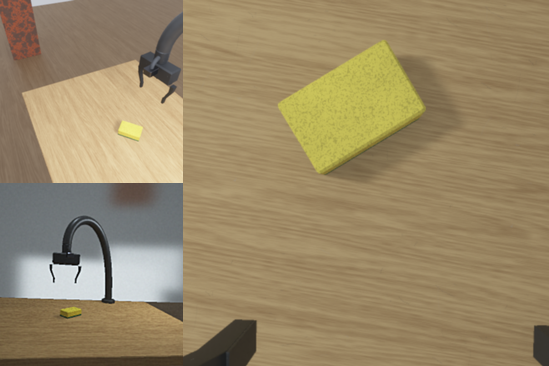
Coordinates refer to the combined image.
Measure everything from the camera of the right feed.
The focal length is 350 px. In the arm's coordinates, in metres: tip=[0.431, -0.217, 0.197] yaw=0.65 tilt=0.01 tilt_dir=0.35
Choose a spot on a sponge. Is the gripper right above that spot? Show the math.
Sponge: pixel (352, 108)
Going straight down, the gripper lands at: (379, 260)
Error right in the picture ≈ -0.021 m
Error up in the picture ≈ 0.109 m
Picture right, in the arm's axes = (cos(yaw), sin(yaw)) = (cos(0.65), sin(0.65)) = (0.796, 0.605)
Picture up, in the arm's axes = (-sin(yaw), cos(yaw)) = (-0.605, 0.796)
Move = error right × picture right + error up × picture up = -0.021 × (0.796, 0.605) + 0.109 × (-0.605, 0.796) = (-0.083, 0.074) m
Target = tip + move = (0.431, -0.217) + (-0.083, 0.074) = (0.348, -0.143) m
Distance to move = √((-0.083)² + 0.074²) = 0.111 m
Lined up (within 0.02 m)? 0.111 ≥ 0.02, so no
